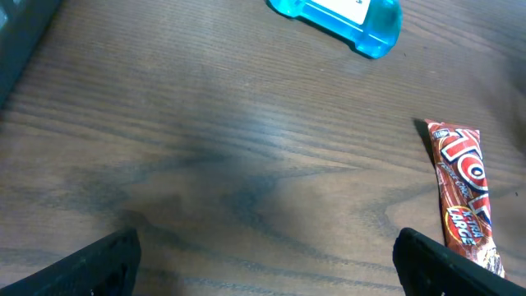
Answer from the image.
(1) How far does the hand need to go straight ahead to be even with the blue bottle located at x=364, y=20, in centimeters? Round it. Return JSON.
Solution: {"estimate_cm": 21}
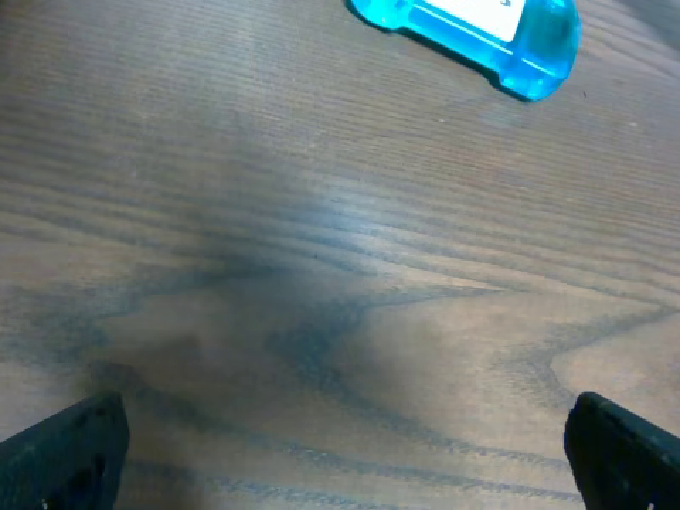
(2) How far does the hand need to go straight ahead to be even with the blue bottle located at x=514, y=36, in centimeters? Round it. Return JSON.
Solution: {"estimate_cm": 21}
